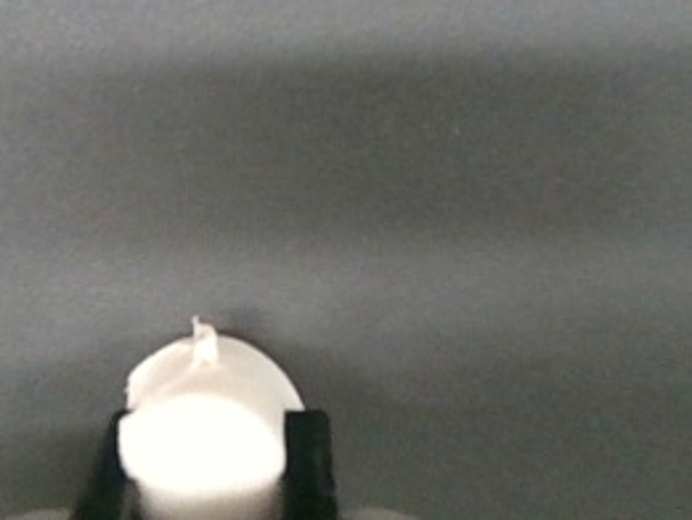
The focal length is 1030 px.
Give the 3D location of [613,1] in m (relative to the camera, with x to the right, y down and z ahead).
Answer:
(0.043, -0.041, 0.162)

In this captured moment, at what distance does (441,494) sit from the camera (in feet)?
0.606

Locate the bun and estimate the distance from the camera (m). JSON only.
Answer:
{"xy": [208, 412], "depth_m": 0.142}

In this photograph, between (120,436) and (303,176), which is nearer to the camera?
(120,436)

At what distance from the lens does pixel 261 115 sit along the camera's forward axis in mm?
162

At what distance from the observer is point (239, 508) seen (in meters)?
0.140

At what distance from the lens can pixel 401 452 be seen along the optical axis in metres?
0.182

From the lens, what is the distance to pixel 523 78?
16.5 cm

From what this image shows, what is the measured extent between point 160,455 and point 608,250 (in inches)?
3.22

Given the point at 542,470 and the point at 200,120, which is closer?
the point at 200,120

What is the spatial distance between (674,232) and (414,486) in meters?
0.062

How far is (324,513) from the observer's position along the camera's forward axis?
0.135 m

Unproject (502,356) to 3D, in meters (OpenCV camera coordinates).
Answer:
(0.026, 0.016, 0.178)

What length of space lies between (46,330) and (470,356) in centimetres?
7.1

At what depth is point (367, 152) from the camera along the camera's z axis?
0.166 metres

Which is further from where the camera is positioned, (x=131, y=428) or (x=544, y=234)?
(x=544, y=234)

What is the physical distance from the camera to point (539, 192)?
0.170 m

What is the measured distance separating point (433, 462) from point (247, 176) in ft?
0.195
